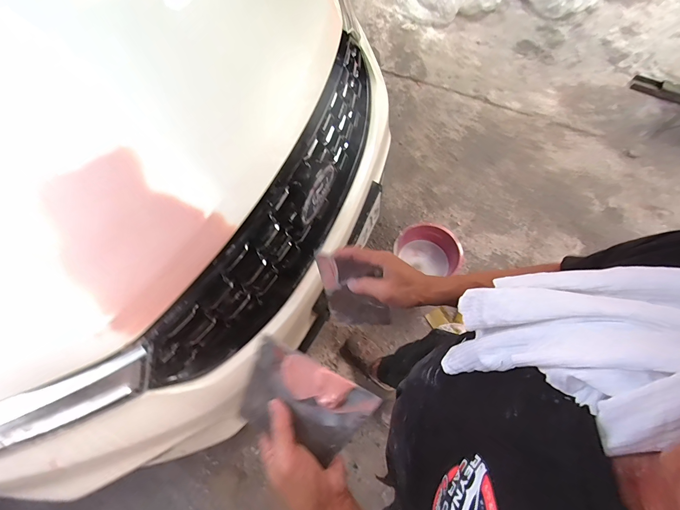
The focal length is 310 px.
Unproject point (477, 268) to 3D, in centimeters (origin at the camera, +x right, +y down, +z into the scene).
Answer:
(68.1, 6.5, 154.0)

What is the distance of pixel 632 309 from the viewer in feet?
0.662

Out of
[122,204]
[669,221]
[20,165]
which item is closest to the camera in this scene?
[122,204]

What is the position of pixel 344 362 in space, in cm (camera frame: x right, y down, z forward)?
(1.9, 47.1, 135.9)

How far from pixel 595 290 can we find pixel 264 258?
1.826ft

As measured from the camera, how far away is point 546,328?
0.237 m

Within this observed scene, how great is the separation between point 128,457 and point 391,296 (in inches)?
26.14

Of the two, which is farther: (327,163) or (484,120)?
(484,120)

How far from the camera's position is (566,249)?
157.3 cm

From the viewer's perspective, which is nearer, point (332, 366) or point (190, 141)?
point (190, 141)

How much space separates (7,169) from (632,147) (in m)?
2.904

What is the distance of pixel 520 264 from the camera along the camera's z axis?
1546 millimetres

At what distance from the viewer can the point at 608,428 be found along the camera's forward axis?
0.567ft

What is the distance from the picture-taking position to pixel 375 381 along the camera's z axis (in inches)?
51.29

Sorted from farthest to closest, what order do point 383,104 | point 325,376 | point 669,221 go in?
point 669,221, point 383,104, point 325,376

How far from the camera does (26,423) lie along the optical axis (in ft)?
1.611

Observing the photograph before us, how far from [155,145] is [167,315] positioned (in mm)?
501

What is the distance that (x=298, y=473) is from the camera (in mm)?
297

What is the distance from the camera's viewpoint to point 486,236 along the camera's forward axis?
5.183 ft

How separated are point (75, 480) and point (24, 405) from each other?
25.2cm

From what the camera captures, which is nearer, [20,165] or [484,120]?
[20,165]

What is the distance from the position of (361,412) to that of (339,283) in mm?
181

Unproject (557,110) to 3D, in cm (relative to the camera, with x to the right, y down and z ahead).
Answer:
(139.0, -92.3, 199.4)
